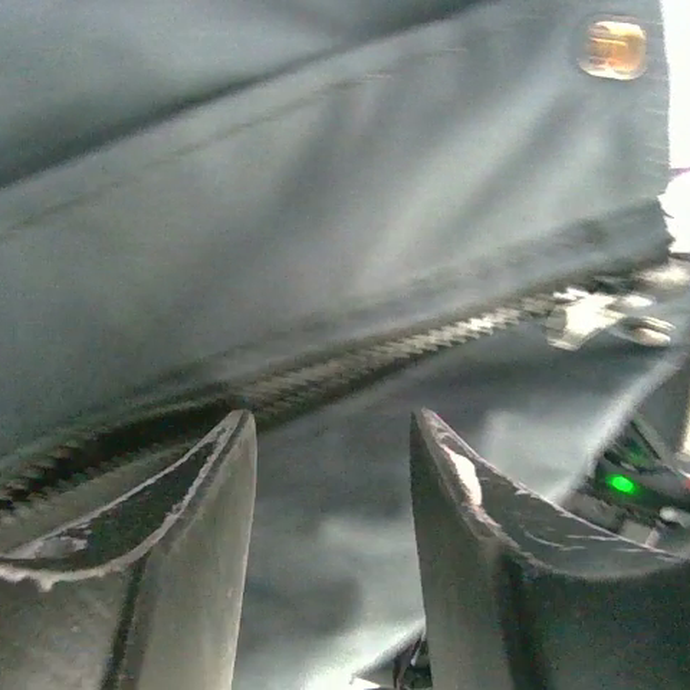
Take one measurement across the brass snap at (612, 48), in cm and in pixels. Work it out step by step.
Physical size ~ 1.3 cm
Opposite edges: (584, 48), (647, 48)
Size in pixels = 647 - 584 = 63 px
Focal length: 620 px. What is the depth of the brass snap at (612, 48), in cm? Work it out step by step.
Distance = focal length * physical size / size in pixels = 620 * 1.3 / 63 = 12.8 cm
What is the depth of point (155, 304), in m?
0.123
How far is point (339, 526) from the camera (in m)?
0.153
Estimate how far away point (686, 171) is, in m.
0.539
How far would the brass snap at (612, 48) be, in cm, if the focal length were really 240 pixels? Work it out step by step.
Distance = focal length * physical size / size in pixels = 240 * 1.3 / 63 = 5.0 cm
